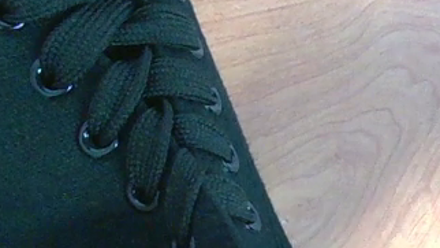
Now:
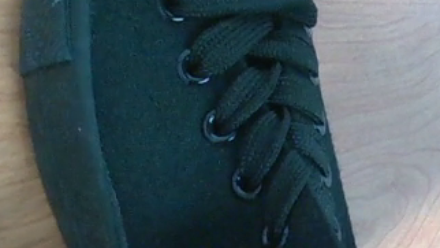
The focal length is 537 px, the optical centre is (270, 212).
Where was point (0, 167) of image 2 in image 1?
out of view
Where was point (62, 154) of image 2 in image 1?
out of view
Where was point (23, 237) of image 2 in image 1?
out of view
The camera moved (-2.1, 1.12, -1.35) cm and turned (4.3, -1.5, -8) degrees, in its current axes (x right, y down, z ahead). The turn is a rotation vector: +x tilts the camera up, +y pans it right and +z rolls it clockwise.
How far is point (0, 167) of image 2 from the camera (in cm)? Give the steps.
Same point in image 1: out of view, so can't triangulate
Depth ~ 13.7 cm
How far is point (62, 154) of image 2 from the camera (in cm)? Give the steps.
Same point in image 1: out of view, so can't triangulate
Depth ~ 13.5 cm
